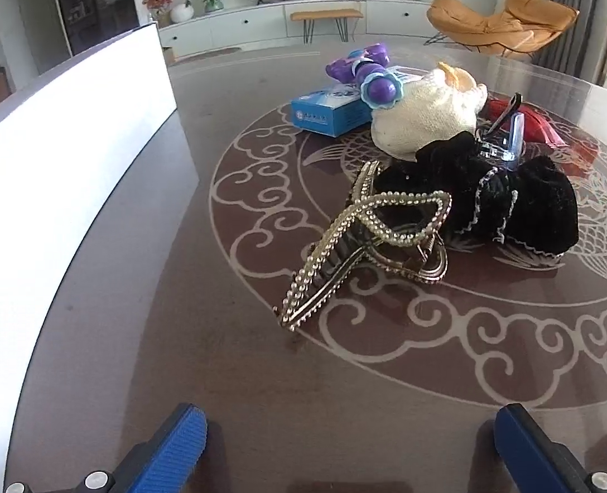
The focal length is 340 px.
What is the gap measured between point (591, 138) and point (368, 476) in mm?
371

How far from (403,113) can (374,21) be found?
8.844 ft

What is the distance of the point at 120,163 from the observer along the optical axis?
0.242m

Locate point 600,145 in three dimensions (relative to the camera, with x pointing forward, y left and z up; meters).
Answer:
(0.241, -0.289, 0.122)

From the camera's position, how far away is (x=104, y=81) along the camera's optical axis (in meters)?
0.207

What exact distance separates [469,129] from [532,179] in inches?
2.57

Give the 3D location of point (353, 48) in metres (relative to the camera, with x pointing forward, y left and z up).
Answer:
(0.440, -0.061, 0.293)

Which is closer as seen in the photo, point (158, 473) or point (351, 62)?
point (158, 473)

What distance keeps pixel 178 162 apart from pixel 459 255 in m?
0.205

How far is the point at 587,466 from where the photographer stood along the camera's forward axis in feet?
0.248

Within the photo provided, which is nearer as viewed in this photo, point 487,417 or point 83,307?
point 487,417

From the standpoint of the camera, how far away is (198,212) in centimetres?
19.8

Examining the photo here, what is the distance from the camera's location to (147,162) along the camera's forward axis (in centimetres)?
25.6

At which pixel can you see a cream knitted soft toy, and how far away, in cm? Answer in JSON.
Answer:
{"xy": [426, 114], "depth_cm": 18.6}

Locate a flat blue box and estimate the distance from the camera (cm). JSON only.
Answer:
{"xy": [328, 110], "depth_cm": 21.7}

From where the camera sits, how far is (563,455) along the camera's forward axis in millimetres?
57

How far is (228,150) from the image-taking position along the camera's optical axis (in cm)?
24.6

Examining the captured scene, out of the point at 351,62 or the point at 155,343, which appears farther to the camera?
the point at 351,62

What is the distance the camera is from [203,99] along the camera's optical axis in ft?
1.113

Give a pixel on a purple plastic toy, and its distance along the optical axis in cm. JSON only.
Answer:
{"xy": [365, 72], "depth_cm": 20.5}

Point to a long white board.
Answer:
(38, 183)
